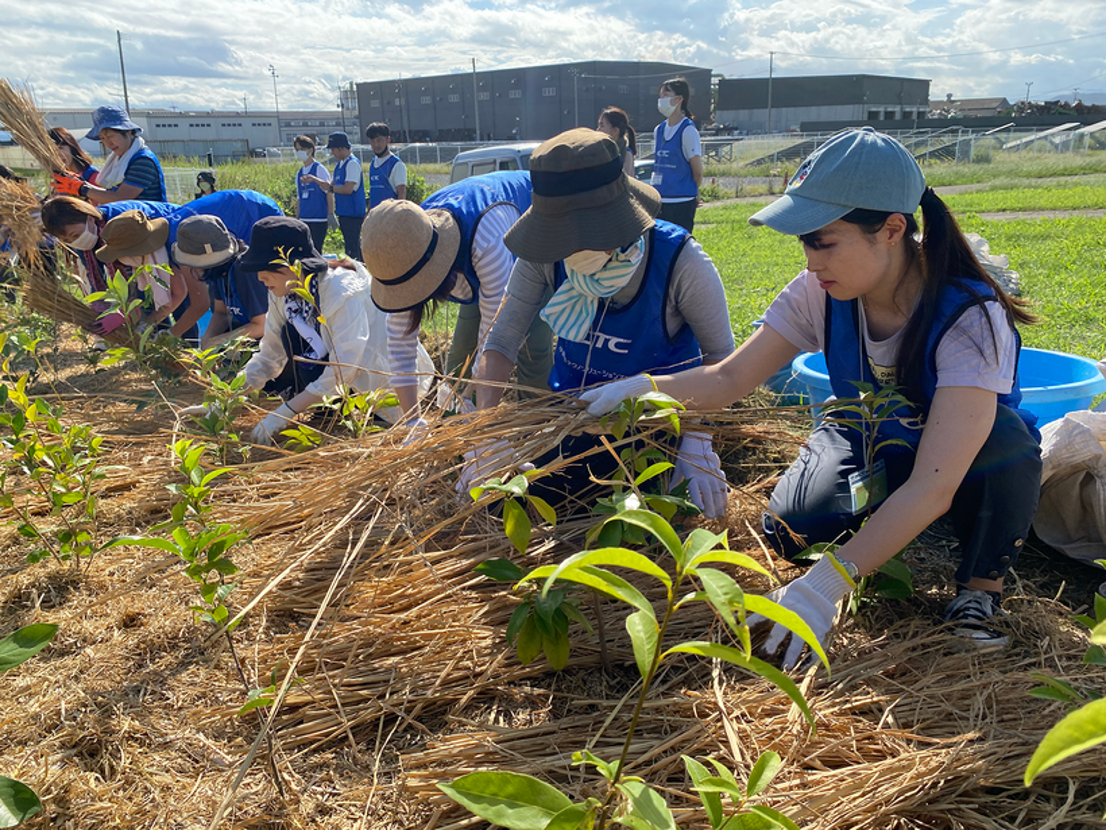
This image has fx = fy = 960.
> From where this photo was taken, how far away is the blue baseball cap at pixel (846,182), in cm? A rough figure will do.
163 centimeters
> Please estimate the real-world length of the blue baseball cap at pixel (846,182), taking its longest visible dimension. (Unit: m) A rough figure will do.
0.30 meters
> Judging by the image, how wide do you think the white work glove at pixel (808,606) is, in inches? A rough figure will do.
4 inches
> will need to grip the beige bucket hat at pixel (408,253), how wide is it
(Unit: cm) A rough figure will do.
27 centimeters
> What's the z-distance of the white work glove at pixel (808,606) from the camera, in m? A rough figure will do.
1.60 meters
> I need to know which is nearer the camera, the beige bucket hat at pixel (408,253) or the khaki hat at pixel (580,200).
The khaki hat
